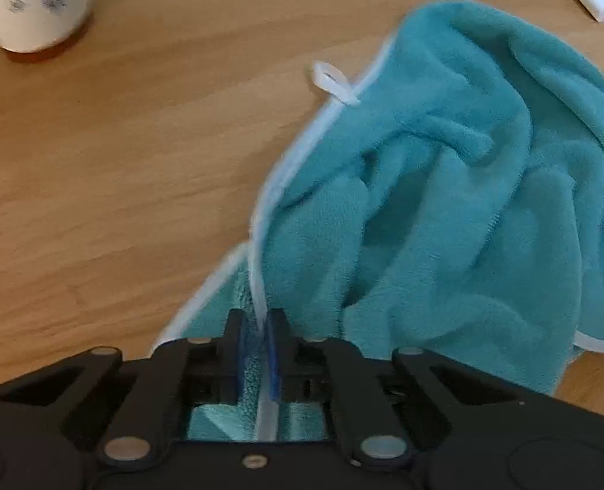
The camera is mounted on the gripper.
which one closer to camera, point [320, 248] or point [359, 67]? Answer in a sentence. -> Weighing point [320, 248] against point [359, 67] for camera distance, the nearer is point [320, 248].
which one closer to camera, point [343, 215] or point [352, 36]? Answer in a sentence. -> Weighing point [343, 215] against point [352, 36] for camera distance, the nearer is point [343, 215].
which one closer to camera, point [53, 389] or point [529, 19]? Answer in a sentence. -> Weighing point [53, 389] against point [529, 19] for camera distance, the nearer is point [53, 389].
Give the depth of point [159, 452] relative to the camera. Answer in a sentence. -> Point [159, 452] is at a depth of 2.2 in.
